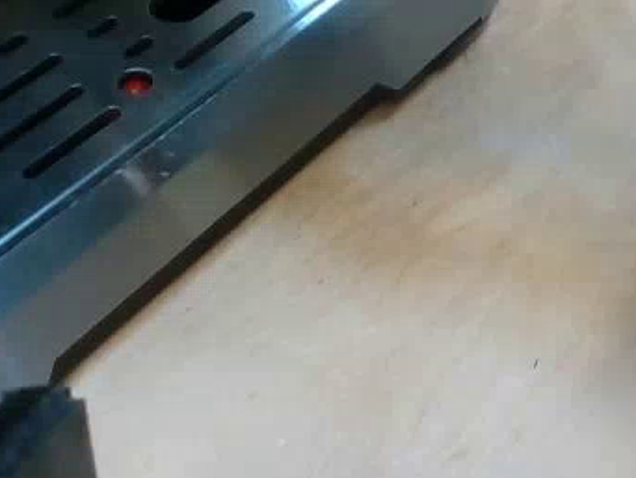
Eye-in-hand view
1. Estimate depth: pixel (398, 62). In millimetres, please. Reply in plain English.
I'd say 404mm.
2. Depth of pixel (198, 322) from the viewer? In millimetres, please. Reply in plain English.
Close to 362mm.
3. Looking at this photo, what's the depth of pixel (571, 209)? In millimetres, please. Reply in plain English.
I'd say 395mm.
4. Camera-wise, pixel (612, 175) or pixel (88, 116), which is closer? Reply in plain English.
Pixel (88, 116) sits closer.
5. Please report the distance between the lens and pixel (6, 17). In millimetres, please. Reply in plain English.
About 371mm.
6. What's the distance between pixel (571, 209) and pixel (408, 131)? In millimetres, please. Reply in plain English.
Around 68mm.
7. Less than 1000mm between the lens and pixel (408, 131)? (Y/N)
Y.
